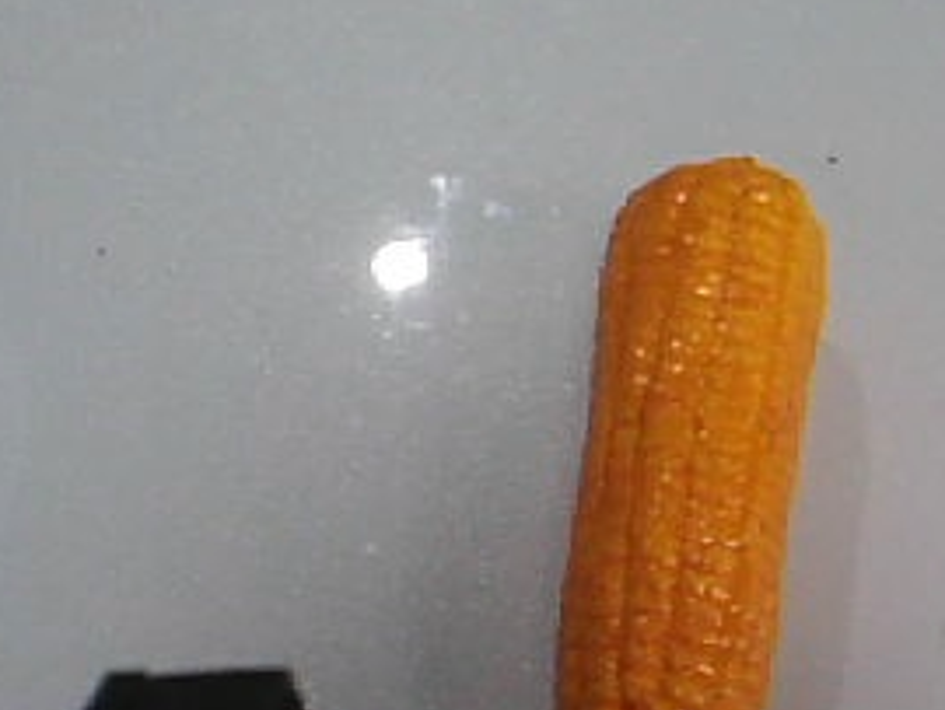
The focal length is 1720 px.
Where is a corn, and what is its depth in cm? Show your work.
Pixel: (715, 271)
Endpoints: (578, 500), (787, 524)
Size in pixels = sqrt((787 - 578)**2 + (524 - 500)**2) = 210 px
Real size ~ 3.8 cm
Depth = focal length * real size / size in pixels = 1720 * 3.8 / 210 = 31.1 cm
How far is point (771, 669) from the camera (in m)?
0.308
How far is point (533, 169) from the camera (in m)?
0.387
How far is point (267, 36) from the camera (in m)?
0.407
